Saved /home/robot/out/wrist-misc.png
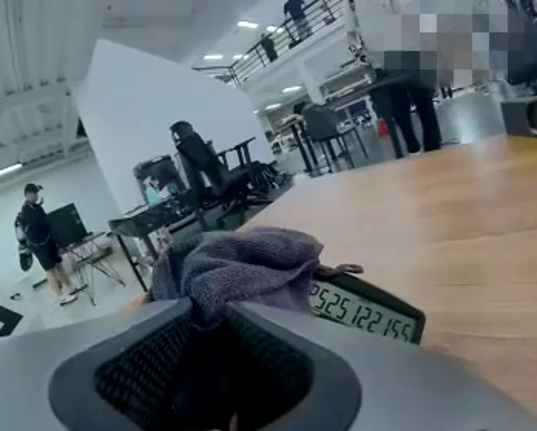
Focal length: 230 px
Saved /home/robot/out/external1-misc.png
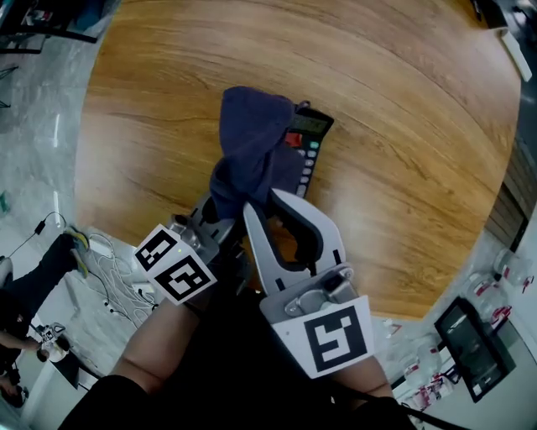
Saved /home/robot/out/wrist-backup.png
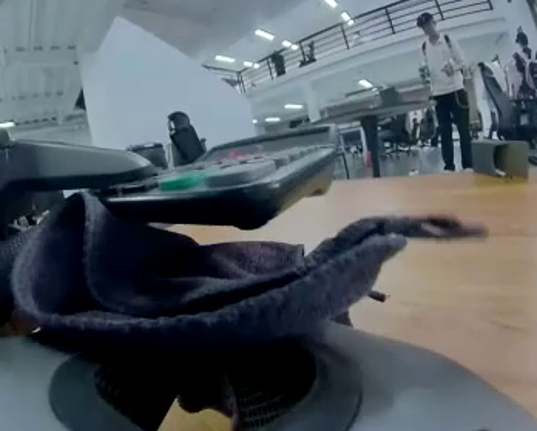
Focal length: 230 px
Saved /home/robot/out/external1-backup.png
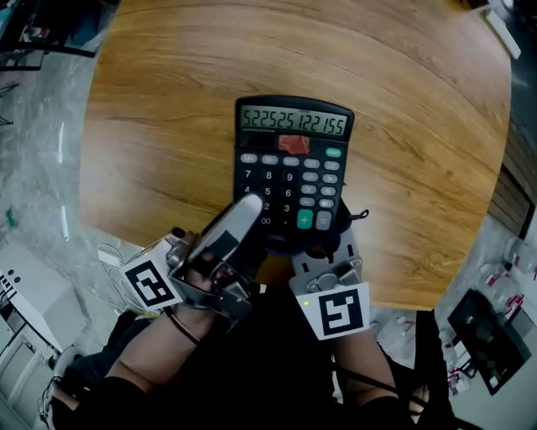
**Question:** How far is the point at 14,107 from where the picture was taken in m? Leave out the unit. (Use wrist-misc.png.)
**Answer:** 1.56

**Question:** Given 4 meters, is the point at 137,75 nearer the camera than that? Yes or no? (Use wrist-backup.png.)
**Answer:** Yes.

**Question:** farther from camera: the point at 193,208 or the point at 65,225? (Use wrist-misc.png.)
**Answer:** point at 65,225

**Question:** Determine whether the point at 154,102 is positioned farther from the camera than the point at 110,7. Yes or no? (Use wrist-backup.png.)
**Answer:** Yes.

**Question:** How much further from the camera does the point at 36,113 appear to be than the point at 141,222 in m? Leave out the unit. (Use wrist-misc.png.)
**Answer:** 0.91

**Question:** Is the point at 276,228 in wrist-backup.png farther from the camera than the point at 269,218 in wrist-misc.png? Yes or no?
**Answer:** No.

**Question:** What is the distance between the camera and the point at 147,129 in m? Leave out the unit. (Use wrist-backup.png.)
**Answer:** 2.86

